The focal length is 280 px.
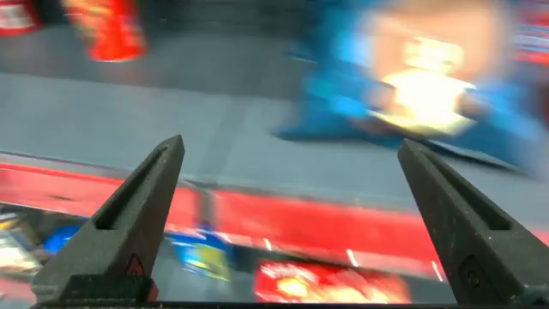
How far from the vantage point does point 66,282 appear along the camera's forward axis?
61mm

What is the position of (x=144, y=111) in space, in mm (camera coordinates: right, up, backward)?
(-132, 44, -287)

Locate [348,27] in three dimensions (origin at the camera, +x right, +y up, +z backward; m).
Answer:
(0.053, 0.089, -0.197)

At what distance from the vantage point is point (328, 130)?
8.68 inches

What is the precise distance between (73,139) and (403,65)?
11.22 inches

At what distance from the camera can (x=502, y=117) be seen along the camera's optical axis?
18.2cm

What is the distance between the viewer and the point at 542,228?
185 millimetres

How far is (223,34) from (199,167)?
0.268 metres

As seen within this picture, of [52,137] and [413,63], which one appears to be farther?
[52,137]

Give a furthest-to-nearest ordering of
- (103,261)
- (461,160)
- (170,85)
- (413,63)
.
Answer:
(170,85), (461,160), (413,63), (103,261)

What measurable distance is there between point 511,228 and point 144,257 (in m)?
0.105

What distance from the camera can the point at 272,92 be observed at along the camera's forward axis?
311mm

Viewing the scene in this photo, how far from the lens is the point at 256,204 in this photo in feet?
0.692

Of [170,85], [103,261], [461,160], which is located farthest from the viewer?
[170,85]

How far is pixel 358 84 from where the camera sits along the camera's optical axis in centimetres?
19.6

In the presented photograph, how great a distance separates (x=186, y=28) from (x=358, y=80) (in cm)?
33.9

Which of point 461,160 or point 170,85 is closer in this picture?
point 461,160

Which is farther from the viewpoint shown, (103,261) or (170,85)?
(170,85)

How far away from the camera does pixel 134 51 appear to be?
372 mm

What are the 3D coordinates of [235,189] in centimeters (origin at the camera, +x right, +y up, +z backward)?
(-2.9, -2.7, -21.5)

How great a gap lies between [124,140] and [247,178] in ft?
0.406

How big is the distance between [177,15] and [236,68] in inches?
6.99

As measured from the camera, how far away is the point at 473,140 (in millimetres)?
197
